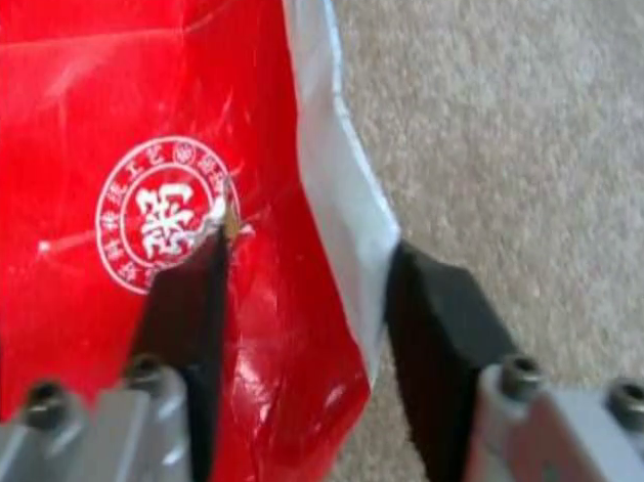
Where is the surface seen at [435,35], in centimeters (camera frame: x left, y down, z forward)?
(-5.3, -7.4, 24.9)

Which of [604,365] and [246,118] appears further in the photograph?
[604,365]

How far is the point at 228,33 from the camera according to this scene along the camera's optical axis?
0.149 metres

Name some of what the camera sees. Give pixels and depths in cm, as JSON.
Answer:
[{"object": "red wrapper", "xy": [103, 108], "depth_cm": 13.2}]

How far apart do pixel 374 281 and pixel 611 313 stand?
0.517 ft

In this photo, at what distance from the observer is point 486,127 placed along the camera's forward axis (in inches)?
9.54

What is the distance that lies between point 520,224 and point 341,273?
0.122 meters

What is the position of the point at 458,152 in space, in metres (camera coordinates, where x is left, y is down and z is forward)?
(-0.058, -0.029, 0.225)

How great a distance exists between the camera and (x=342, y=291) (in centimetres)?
13.7

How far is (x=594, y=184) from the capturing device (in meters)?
0.269

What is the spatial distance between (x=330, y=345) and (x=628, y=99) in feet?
0.895

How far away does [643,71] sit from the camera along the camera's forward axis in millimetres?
346

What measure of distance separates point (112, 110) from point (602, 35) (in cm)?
31.6

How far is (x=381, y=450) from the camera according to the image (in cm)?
15.5

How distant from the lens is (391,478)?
153 millimetres

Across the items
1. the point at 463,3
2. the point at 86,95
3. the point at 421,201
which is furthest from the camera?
the point at 463,3

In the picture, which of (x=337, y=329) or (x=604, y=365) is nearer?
(x=337, y=329)

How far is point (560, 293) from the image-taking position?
224mm
